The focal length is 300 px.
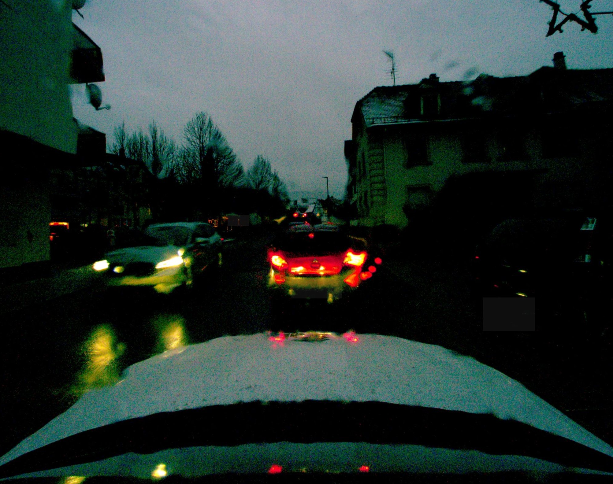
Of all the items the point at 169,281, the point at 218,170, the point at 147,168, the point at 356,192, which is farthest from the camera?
the point at 218,170

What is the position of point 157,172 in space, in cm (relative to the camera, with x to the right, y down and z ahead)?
(-649, -298, 1263)

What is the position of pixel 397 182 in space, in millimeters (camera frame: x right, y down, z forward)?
(5071, -3310, 16456)

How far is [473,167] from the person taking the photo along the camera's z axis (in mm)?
16142

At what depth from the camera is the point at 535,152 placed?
15.9m

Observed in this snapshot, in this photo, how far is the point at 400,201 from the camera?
1652 centimetres

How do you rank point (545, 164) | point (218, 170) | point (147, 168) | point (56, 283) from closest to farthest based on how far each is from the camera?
point (56, 283), point (147, 168), point (545, 164), point (218, 170)

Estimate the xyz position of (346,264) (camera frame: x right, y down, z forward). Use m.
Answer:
(0.66, 0.37, 5.04)

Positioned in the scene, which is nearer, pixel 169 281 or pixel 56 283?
pixel 169 281

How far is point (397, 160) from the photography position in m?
16.4

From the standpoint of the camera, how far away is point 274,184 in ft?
151

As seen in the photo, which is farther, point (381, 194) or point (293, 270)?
point (381, 194)

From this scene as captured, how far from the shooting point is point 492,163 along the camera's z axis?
632 inches

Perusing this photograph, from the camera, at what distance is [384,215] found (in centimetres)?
1662

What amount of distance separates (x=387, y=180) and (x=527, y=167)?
7411 millimetres

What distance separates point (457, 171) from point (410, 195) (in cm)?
276

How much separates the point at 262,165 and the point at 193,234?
131 ft

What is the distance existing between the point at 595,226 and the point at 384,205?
13999 millimetres

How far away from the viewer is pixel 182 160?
2472 cm

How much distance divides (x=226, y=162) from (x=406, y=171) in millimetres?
22405

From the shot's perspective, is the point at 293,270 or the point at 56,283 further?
the point at 56,283

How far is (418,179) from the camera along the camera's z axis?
53.6ft

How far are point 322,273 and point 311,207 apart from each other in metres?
58.6
